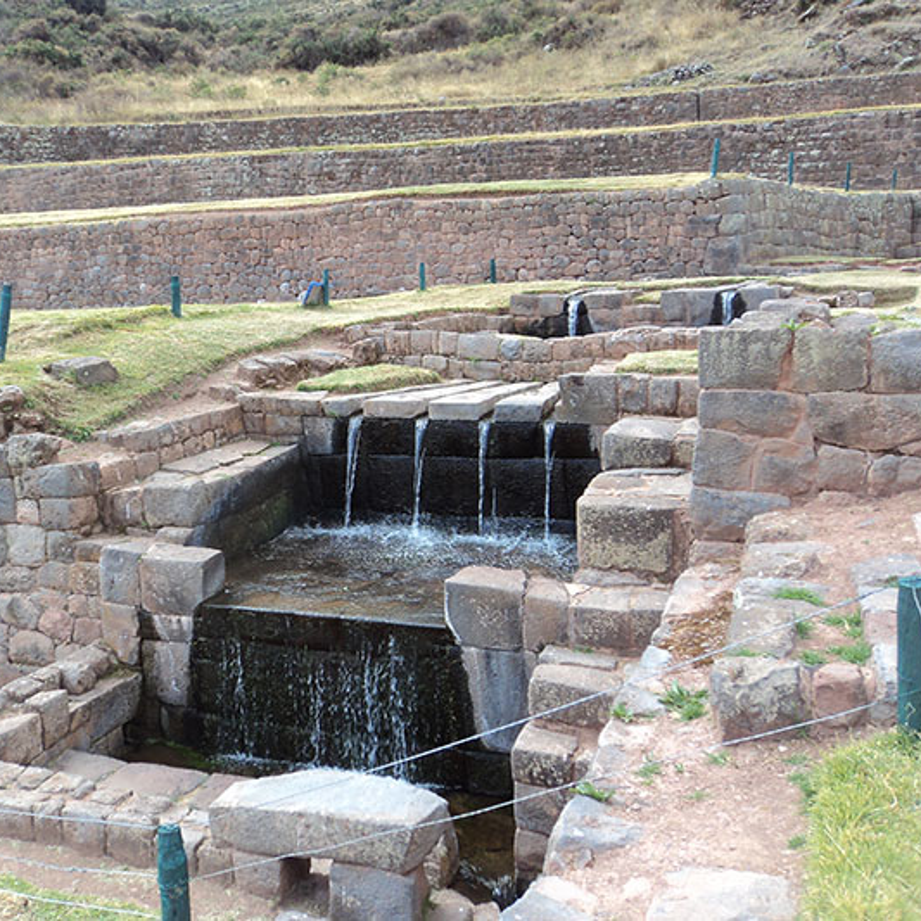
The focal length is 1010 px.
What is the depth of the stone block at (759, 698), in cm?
370.7
